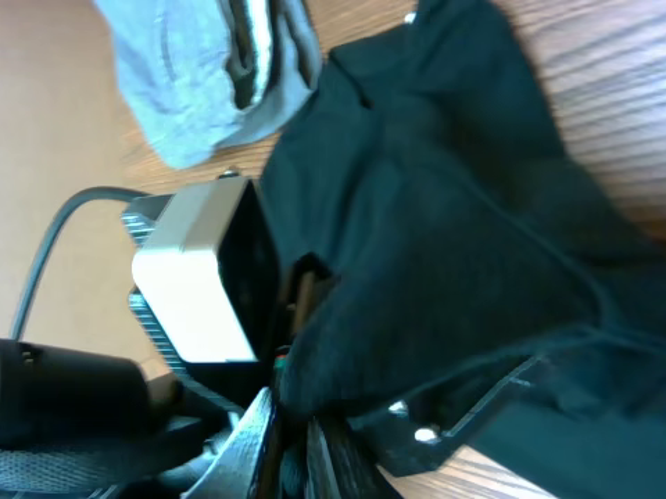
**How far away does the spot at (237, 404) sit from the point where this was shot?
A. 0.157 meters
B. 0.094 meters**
A. 0.157 meters

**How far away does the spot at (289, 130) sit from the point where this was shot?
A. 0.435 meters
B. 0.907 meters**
A. 0.435 meters

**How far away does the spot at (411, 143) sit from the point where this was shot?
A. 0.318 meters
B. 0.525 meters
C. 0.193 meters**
A. 0.318 meters

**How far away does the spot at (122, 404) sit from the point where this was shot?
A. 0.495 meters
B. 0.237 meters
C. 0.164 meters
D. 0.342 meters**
C. 0.164 meters

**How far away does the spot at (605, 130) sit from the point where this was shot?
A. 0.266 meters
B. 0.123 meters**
A. 0.266 meters

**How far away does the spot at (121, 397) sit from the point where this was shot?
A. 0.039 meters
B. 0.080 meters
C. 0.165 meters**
C. 0.165 meters

